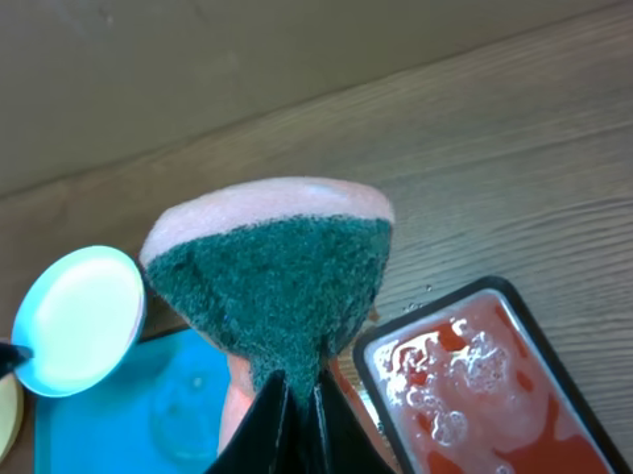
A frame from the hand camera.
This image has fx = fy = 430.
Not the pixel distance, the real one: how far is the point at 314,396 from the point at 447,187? It comes to 50.0 cm.
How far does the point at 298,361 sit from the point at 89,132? Looks like 68.1 cm.
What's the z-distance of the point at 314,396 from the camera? 8.2 cm from the camera.
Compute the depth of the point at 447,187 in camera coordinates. 54.5 cm, roughly.
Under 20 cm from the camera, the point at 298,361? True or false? True.
